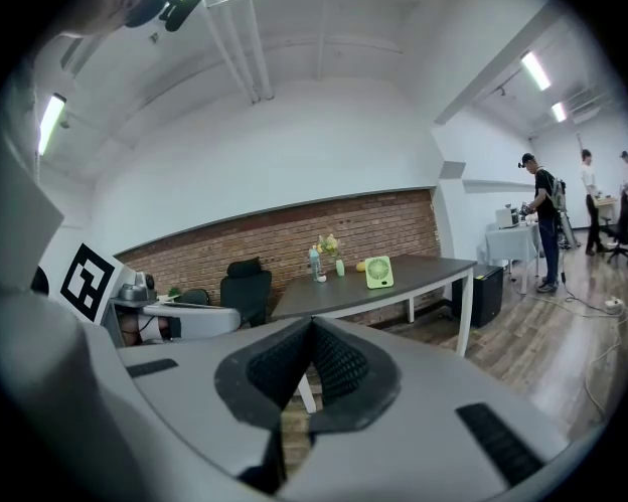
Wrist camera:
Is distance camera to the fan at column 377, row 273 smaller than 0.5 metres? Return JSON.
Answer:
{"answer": false}
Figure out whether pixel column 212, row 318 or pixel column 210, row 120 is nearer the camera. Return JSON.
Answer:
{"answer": "pixel column 212, row 318"}
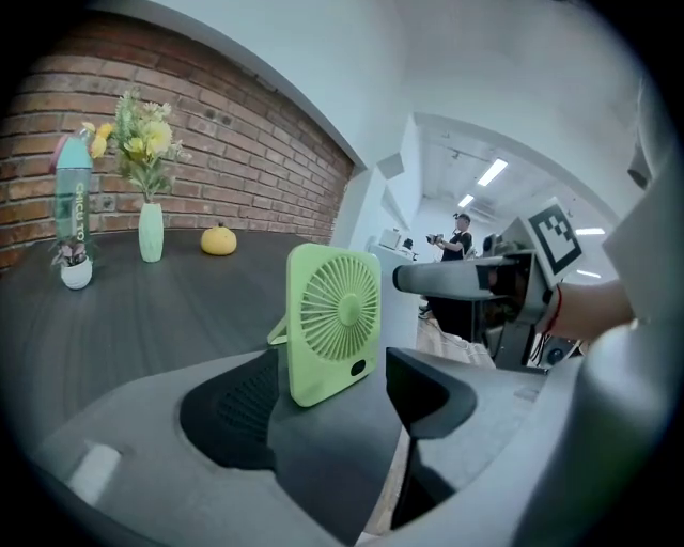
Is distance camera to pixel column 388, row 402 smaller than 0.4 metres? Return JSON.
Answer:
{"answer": true}
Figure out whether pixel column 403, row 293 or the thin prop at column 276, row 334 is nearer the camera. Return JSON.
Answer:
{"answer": "thin prop at column 276, row 334"}
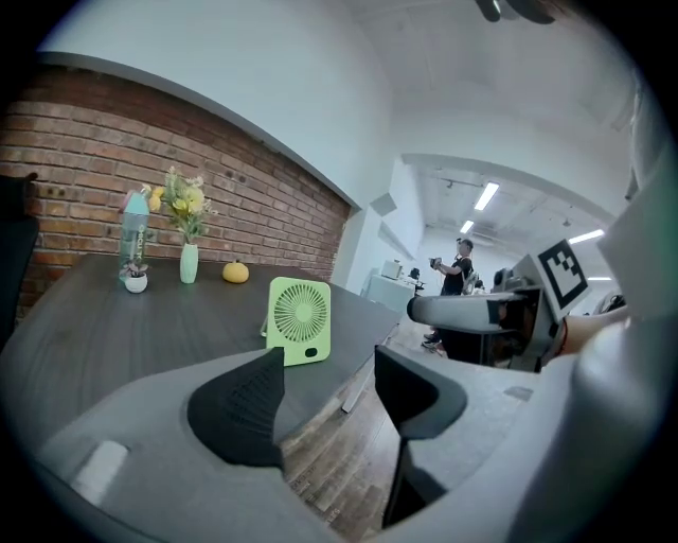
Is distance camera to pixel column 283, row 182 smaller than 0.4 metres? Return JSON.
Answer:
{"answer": false}
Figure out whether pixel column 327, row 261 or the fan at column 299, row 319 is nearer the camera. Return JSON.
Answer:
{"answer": "fan at column 299, row 319"}
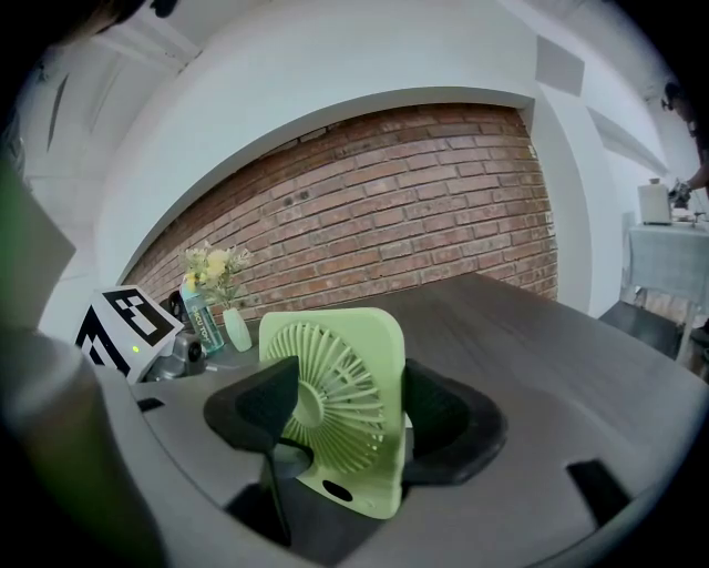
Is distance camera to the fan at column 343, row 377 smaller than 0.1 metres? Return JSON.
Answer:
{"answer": true}
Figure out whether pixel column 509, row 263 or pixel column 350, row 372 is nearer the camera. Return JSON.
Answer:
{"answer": "pixel column 350, row 372"}
